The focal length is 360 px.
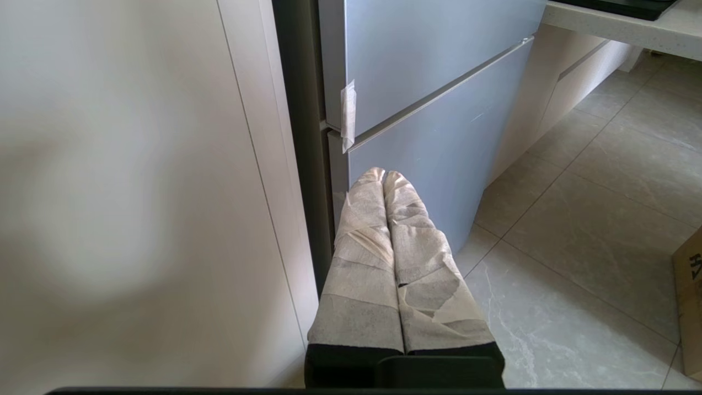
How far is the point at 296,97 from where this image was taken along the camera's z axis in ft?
1.783

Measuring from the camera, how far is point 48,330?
426 millimetres

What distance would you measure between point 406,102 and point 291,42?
0.674 ft

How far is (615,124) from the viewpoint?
199.7cm

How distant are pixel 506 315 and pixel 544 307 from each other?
0.465ft

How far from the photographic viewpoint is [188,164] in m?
0.445

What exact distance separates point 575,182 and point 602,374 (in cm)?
89.5

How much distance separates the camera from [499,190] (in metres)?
1.629

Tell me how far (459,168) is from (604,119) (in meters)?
1.632

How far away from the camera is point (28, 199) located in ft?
1.119

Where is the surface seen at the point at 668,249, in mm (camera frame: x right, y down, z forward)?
(1231, 201, 1407)

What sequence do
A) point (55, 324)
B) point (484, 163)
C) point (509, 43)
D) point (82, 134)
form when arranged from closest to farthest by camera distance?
point (82, 134) → point (55, 324) → point (509, 43) → point (484, 163)

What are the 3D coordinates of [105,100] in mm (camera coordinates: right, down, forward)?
(-233, -92, 343)

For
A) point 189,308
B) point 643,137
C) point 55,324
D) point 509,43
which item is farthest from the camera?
point 643,137

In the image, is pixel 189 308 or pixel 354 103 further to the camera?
pixel 189 308

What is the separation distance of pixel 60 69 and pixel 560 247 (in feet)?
5.119

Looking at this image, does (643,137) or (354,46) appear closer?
(354,46)

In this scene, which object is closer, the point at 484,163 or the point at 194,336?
the point at 194,336

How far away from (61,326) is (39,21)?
0.348m

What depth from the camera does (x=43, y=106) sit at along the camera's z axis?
0.311 m

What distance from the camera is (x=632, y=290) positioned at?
1.279m

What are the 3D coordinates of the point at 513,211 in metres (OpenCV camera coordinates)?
(0.685, 0.056, 1.544)

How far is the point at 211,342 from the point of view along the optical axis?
0.673 meters
